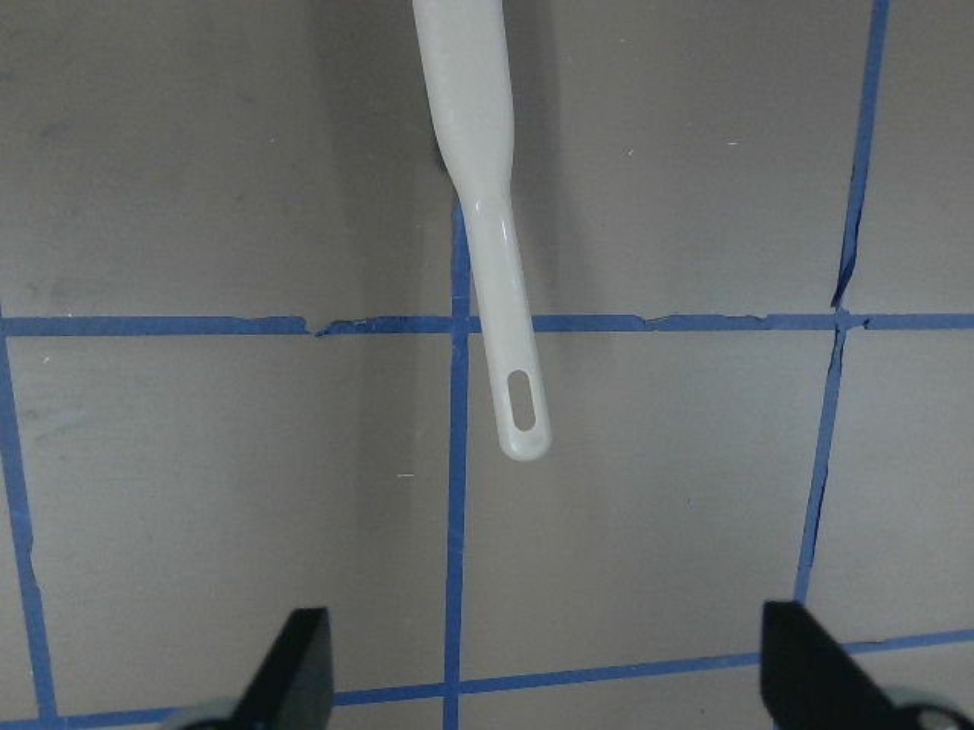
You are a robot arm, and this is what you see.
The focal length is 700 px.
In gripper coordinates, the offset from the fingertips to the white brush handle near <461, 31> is 1 inch to the left, 7 inches up and 6 inches forward.
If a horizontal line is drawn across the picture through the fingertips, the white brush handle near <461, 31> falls above it.
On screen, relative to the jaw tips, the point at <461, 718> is lower.
